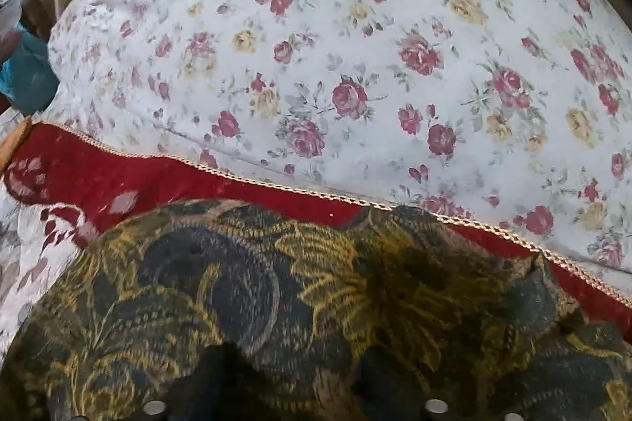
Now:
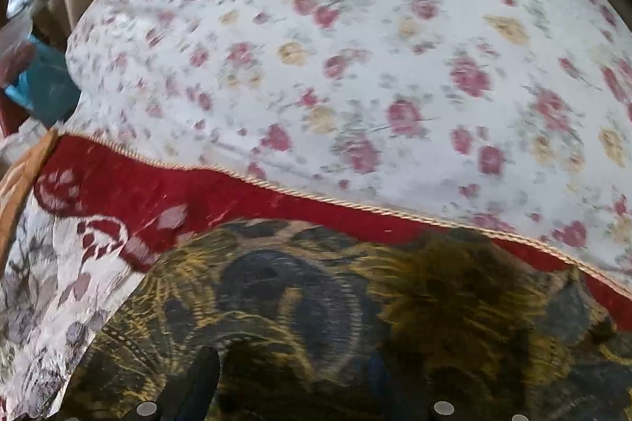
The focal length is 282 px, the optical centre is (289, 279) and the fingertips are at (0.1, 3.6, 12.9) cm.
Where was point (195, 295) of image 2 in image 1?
[121, 269]
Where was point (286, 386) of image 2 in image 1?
[202, 365]
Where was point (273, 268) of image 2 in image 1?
[198, 244]
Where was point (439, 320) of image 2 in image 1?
[370, 302]
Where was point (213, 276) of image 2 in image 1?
[140, 251]
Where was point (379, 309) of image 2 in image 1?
[301, 289]
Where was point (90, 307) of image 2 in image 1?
[41, 288]
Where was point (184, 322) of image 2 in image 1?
[108, 295]
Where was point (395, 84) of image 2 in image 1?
[342, 66]
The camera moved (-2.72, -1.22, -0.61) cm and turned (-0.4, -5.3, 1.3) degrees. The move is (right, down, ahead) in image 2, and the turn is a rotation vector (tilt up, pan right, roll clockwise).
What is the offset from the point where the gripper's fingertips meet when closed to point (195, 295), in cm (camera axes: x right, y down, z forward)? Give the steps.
Match in image 1: (121, 269)
Lens distortion: too large to triangulate
Depth ≈ 14.7 cm
Right of the camera ≈ -5.1 cm
Down from the camera ≈ 0.9 cm
Offset = (right, down, depth) − fingertips = (-5.1, 0.9, 14.7) − (0.1, 3.6, 12.9) = (-5.2, -2.7, 1.8) cm
Between the fingers? no
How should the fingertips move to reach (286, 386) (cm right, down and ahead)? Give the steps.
Match in image 1: (202, 365)
Lens distortion: too large to triangulate
Depth ≈ 11.8 cm
Right of the camera ≈ -0.2 cm
Down from the camera ≈ 4.7 cm
Offset = (right, down, depth) − fingertips = (-0.2, 4.7, 11.8) − (0.1, 3.6, 12.9) = (-0.3, 1.1, -1.1) cm
Between the fingers? yes
